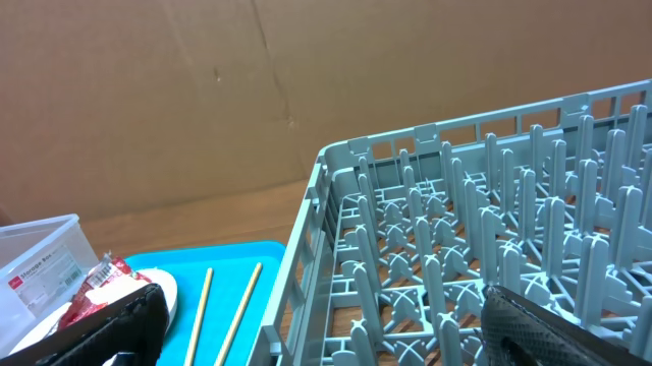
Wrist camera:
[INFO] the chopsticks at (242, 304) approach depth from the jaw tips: 203 mm
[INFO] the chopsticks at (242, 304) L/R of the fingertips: left
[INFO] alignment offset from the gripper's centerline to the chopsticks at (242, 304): left by 90 mm; down by 204 mm
